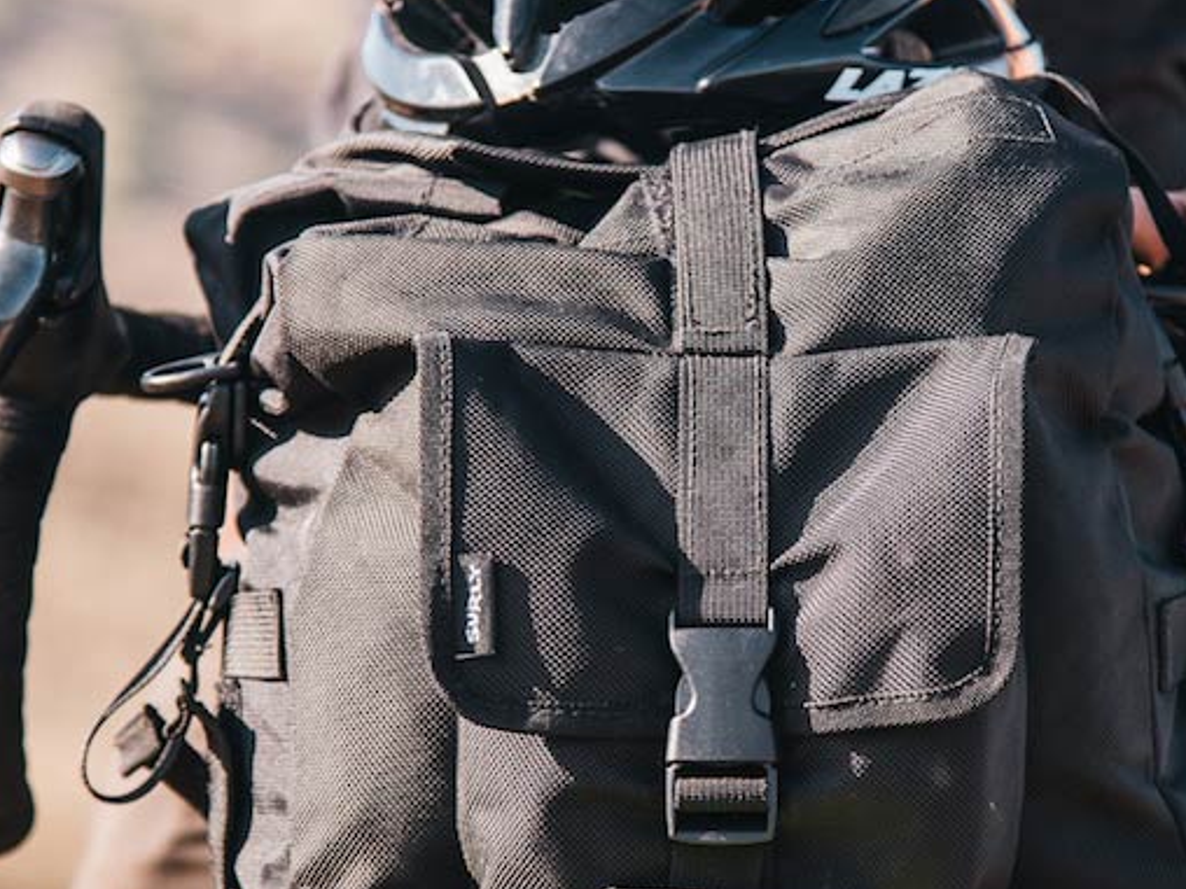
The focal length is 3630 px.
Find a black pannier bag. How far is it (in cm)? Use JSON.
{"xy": [722, 561], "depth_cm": 97.1}
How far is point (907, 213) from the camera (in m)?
0.999
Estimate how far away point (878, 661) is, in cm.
96.5
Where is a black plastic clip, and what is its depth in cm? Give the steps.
Location: (208, 460)
Edges: (204, 598), (215, 355)
Apparent size = sqrt((215 - 204)^2 + (598 - 355)^2) = 243 px
Physical size ≈ 7.0 cm
Depth = focal length * physical size / apparent size = 3630 * 7.0 / 243 = 104.6 cm
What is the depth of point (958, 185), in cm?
100.3
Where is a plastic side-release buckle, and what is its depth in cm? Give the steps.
Location: (722, 736)
Edges: (722, 626), (722, 845)
Apparent size = 845 - 626 = 219 px
Physical size ≈ 5.8 cm
Depth = focal length * physical size / apparent size = 3630 * 5.8 / 219 = 96.1 cm
